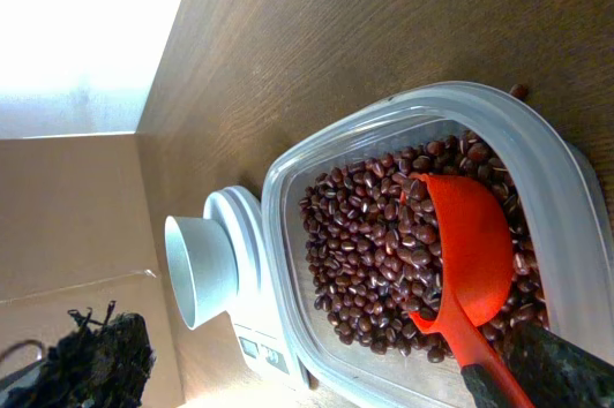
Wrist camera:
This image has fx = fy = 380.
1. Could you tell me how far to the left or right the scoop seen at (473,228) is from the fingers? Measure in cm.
4.5cm to the right
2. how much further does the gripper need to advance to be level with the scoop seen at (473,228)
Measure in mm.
35mm
